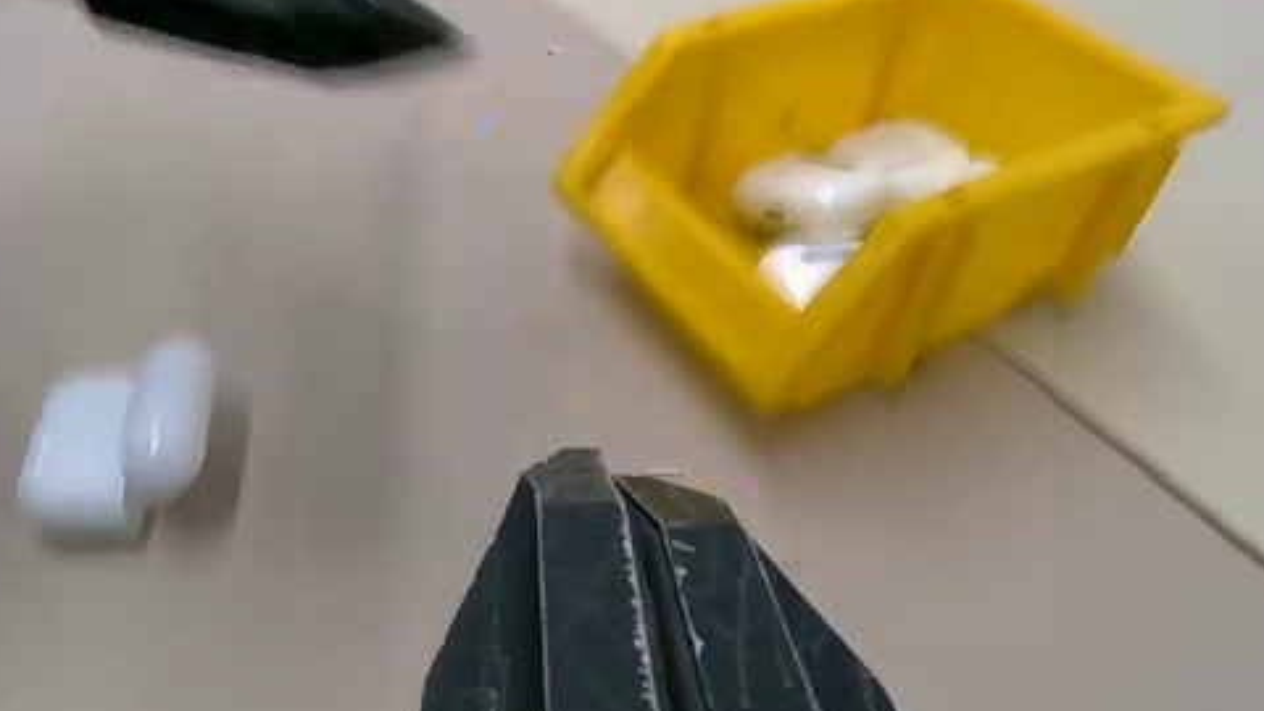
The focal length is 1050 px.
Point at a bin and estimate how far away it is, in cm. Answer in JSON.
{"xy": [970, 251], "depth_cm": 28.3}
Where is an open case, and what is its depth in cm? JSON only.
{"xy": [122, 443], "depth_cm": 27.2}
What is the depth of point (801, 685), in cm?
6.5
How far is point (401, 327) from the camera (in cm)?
34.8
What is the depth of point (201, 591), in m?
0.28
